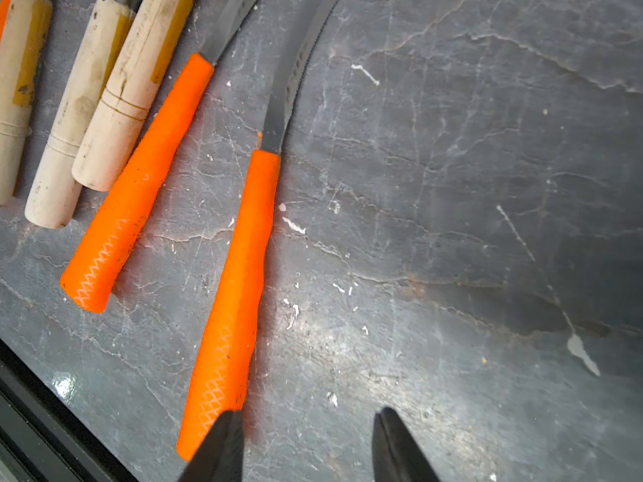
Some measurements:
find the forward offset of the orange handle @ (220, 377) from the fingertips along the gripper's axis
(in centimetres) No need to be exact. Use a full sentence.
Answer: Only counting the approach direction, the orange handle @ (220, 377) is forward of the fingertip plane by 7 cm.
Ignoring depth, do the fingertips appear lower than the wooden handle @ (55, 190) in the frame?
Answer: Yes.
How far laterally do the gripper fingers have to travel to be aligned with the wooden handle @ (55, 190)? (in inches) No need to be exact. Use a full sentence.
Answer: Measured left/right from the fingertips, the wooden handle @ (55, 190) sits 6 in to the left.
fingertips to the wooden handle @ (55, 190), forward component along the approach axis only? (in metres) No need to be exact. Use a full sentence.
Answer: The gripper's remaining advance to be level with the wooden handle @ (55, 190) is 0.14 m.
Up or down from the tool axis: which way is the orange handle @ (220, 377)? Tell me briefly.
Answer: You'd move down.
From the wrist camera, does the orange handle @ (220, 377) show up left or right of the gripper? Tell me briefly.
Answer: The orange handle @ (220, 377) lies to the gripper's left.
